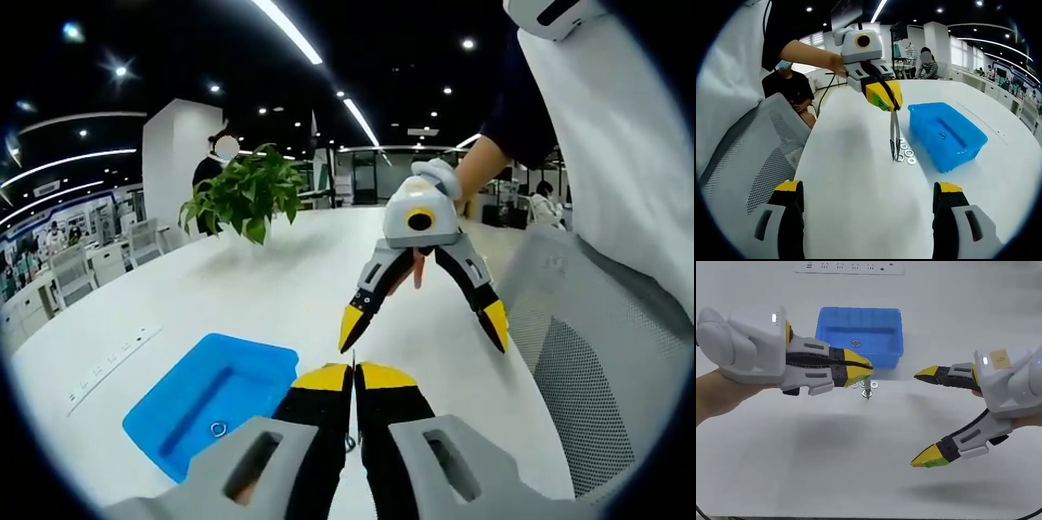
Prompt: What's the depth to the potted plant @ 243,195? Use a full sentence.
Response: From the viewpoint of this photo, the potted plant @ 243,195 is 50.0 centimetres away.

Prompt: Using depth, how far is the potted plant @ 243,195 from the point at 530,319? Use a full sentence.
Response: A string stretched from the potted plant @ 243,195 to the point at 530,319 would measure 63.8 centimetres.

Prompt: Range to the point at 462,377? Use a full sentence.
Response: Relative to the camera, the point at 462,377 sits at a depth of 20.8 centimetres.

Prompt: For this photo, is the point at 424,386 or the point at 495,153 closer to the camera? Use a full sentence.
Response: In this photo, of the point at 424,386 and the point at 495,153, the one closer to the camera is the point at 424,386.

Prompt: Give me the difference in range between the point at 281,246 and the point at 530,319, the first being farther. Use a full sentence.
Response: Behind the point at 530,319, at a greater camera distance, sits the point at 281,246, by 51.5 centimetres.

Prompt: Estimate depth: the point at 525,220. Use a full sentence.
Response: Measured from the camera, the point at 525,220 is 413.3 centimetres away.

